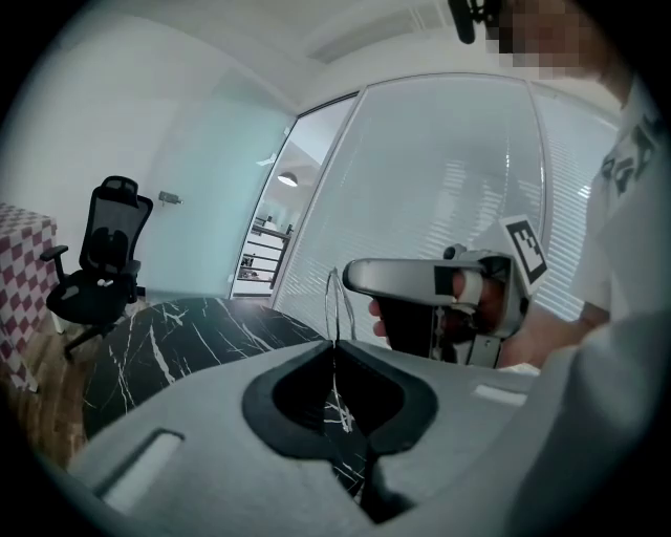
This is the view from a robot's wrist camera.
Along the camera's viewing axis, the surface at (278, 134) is 1.391 metres out.
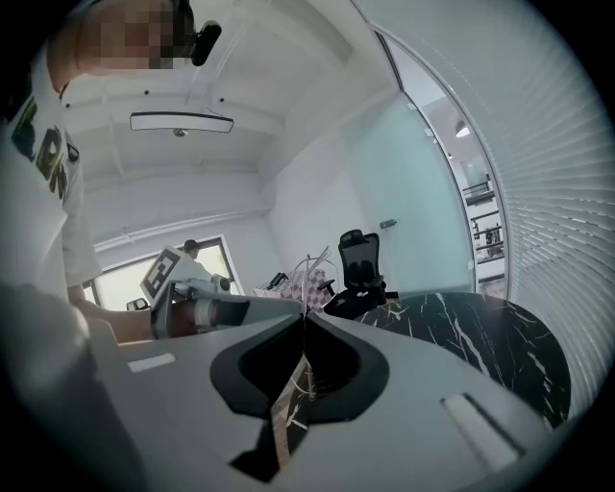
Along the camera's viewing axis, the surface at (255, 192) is 2.965 metres out.
